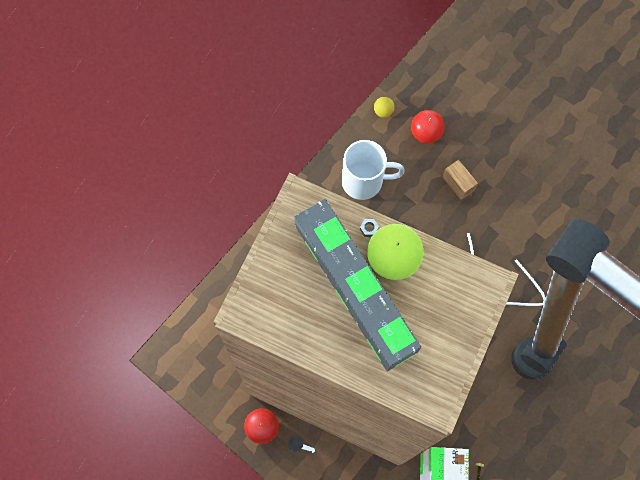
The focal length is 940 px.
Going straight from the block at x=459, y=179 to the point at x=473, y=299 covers 0.69 metres.
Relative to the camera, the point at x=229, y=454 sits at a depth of 2.50 metres.
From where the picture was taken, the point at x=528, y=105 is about 1.85 metres away.
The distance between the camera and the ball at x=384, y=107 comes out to 1.80 metres.
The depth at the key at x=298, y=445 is 1.65 metres.
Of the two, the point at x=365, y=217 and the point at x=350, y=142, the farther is the point at x=350, y=142.
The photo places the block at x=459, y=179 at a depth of 1.75 metres.
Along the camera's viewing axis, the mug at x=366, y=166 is 1.80 metres out.
